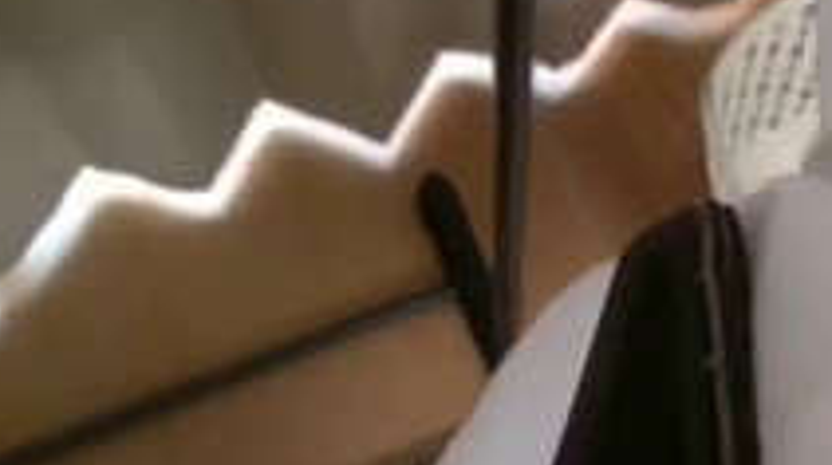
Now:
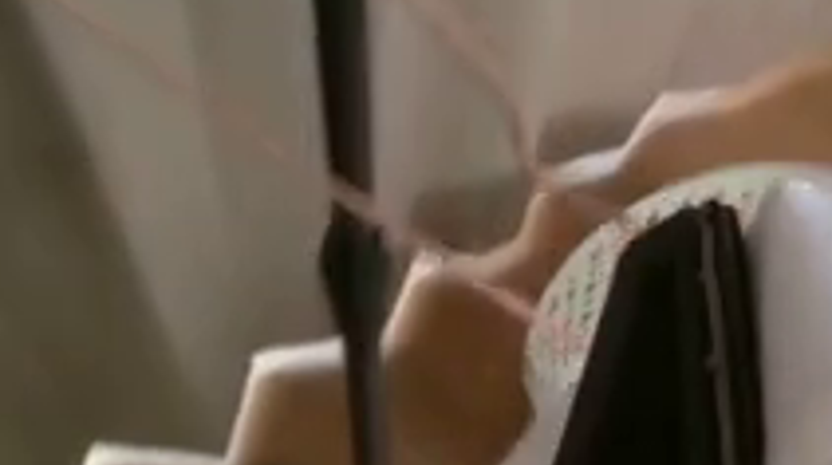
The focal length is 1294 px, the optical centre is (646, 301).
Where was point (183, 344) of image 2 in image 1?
[365, 18]
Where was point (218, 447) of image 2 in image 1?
[382, 134]
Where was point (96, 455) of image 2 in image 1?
[264, 111]
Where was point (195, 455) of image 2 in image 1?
[358, 135]
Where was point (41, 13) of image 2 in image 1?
out of view
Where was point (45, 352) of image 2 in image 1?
out of view
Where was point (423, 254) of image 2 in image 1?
out of view
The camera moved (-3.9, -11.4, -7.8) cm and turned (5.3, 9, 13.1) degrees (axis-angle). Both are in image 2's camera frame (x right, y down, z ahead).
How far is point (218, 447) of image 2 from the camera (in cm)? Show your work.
In image 1: (382, 134)
Lens distortion: small
With the camera's turn undone = (382, 134) rotated by (-5.3, -9, -13.1) degrees = (146, 339)
Disparity in y = 339 - 447 = -108 px
Pixels from centre = 339 - 301 = 38 px
Depth = (focal length * move down - pixels from centre * move ahead) / disparity = (1294 * (-11.4) - 38 * (-7.8)) / (-108) = (-14751.6 - (-296.4)) / (-108) = -14455.2 / (-108) = 133.8 cm
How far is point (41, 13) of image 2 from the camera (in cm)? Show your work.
In image 1: out of view, so can't triangulate
Depth ~ 72.7 cm
